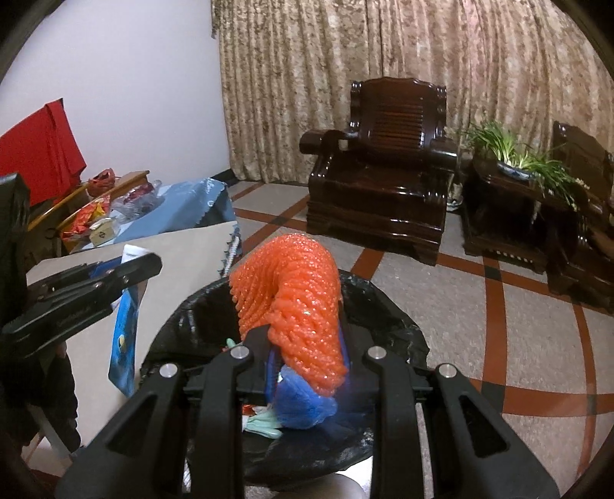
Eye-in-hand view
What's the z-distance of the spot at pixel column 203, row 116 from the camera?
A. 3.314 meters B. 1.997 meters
B. 1.997 meters
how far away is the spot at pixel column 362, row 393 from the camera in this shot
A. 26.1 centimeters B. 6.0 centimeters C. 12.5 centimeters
B. 6.0 centimeters
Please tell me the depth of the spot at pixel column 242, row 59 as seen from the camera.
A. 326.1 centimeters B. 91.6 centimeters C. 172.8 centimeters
C. 172.8 centimeters
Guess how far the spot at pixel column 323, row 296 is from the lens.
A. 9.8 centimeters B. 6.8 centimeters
A. 9.8 centimeters
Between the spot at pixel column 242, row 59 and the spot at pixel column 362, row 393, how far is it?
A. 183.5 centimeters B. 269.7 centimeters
B. 269.7 centimeters
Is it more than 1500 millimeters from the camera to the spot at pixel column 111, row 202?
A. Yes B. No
B. No
